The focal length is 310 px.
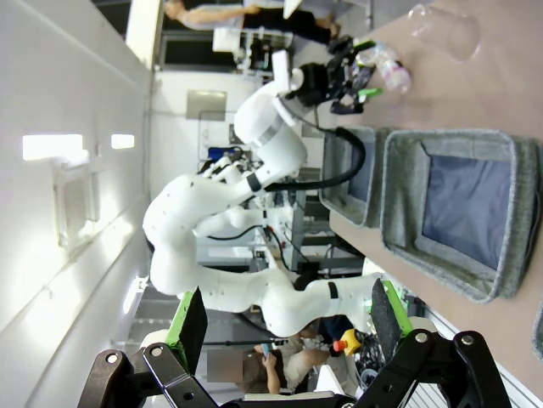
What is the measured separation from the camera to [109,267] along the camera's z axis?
11.004ft

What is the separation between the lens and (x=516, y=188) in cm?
27.8

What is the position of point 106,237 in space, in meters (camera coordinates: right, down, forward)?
(-1.924, 0.299, 3.291)

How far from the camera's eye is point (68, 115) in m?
2.236

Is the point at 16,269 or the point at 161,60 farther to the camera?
the point at 161,60

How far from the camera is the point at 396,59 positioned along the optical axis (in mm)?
603

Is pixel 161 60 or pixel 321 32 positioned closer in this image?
pixel 321 32

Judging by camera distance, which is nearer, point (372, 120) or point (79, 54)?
point (372, 120)

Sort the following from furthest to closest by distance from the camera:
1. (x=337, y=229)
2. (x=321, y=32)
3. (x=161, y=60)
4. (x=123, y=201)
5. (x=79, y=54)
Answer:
1. (x=161, y=60)
2. (x=123, y=201)
3. (x=321, y=32)
4. (x=79, y=54)
5. (x=337, y=229)

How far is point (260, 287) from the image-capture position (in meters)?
0.868

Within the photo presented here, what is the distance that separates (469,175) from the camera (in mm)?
428

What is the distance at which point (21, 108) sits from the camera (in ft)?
4.950

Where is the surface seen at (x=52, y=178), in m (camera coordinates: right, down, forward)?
(-1.746, -0.272, 2.042)

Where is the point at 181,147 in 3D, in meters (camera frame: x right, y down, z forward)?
(-1.612, -1.168, 5.380)

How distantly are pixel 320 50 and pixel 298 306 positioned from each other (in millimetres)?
3355

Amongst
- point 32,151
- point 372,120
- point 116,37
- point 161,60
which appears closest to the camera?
point 372,120

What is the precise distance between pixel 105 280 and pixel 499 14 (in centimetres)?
384.6

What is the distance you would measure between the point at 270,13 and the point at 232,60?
3.120m

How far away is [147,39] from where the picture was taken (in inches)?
189.21

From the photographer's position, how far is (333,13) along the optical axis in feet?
9.540

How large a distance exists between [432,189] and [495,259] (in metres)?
0.195

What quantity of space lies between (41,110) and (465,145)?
2.525m

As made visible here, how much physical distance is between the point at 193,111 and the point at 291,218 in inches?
166.88
